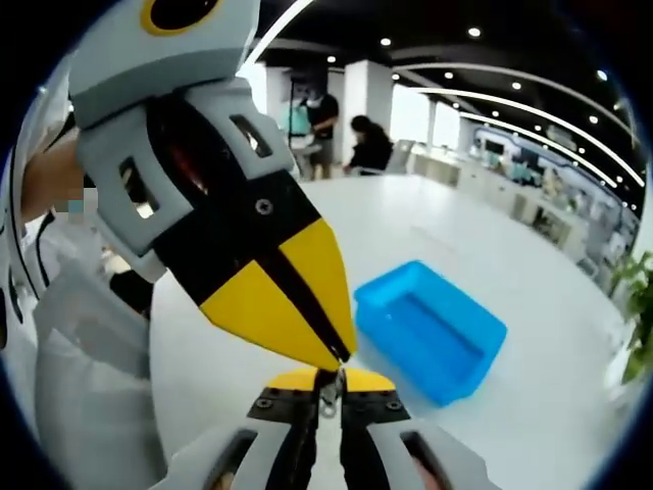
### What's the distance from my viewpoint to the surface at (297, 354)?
0.062 meters

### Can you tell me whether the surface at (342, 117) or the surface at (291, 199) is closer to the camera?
the surface at (291, 199)

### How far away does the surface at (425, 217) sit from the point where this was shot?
0.565 meters

